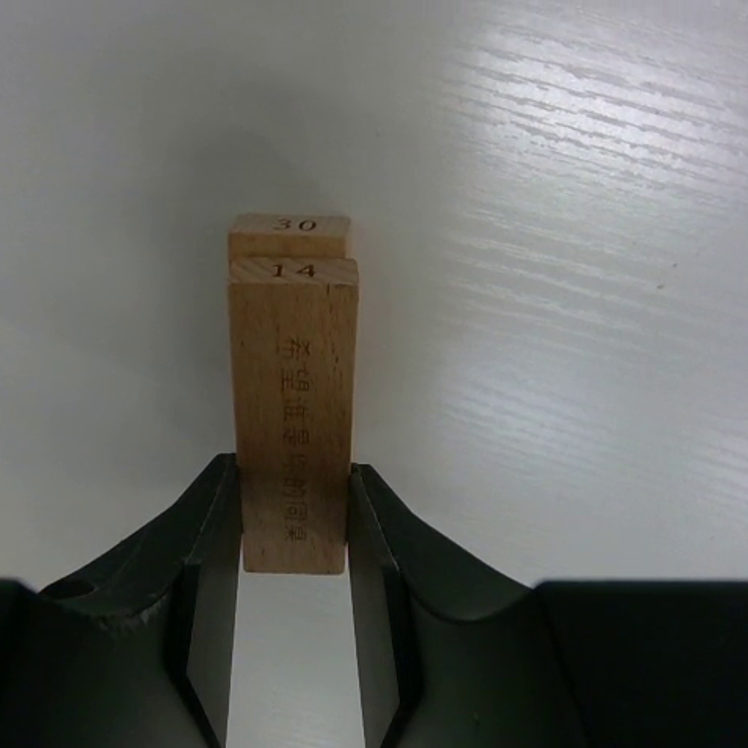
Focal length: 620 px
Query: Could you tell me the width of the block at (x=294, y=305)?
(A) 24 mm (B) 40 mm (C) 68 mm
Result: (A) 24 mm
